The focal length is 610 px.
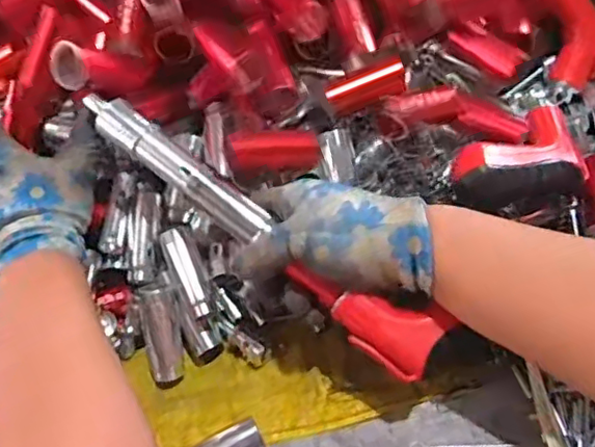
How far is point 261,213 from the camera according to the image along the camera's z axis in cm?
41.2

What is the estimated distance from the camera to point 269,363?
1.532 feet

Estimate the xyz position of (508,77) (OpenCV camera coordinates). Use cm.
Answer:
(16.8, -11.7, 48.1)

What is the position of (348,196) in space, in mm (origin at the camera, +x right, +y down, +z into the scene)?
(32, -16, 377)

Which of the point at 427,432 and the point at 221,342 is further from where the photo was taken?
the point at 221,342

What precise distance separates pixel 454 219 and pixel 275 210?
0.119 metres

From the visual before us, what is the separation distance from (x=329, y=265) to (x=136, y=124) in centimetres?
17.0

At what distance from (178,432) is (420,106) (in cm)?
29.3

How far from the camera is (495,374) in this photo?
0.442 metres

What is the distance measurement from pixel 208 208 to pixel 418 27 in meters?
0.230

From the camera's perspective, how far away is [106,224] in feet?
1.572

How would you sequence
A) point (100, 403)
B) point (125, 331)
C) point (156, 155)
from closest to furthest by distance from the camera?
1. point (100, 403)
2. point (156, 155)
3. point (125, 331)

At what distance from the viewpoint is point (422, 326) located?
38.8 centimetres

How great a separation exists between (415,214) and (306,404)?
17.4cm

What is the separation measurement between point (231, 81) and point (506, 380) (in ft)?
0.974

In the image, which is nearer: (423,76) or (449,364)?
(449,364)

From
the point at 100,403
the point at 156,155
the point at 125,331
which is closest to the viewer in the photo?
the point at 100,403

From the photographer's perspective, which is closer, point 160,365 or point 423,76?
point 160,365

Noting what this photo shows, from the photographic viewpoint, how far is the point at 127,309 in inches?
18.62

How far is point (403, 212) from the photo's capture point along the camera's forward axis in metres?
0.360

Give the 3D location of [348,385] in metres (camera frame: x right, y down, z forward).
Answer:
(0.037, 0.119, 0.448)

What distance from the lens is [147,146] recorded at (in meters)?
0.422

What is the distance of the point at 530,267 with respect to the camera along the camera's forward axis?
0.336m
